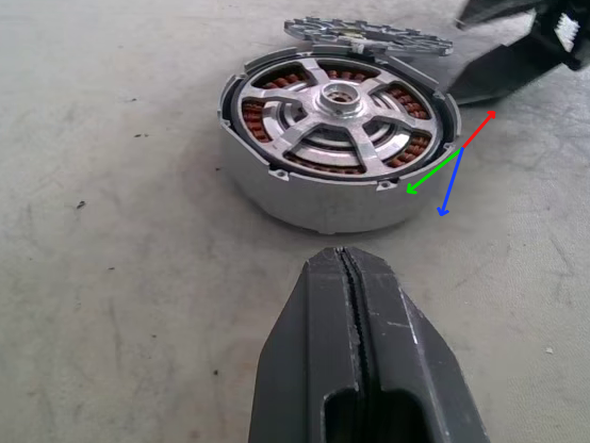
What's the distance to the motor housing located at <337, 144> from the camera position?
6 inches.
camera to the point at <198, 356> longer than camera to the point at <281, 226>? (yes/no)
No.
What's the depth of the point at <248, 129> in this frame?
6 inches.
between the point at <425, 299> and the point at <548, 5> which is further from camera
The point at <548, 5>.
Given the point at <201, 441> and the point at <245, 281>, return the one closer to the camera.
The point at <201, 441>.
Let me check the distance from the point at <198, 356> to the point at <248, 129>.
3 inches.
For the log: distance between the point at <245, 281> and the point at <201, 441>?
2 inches.
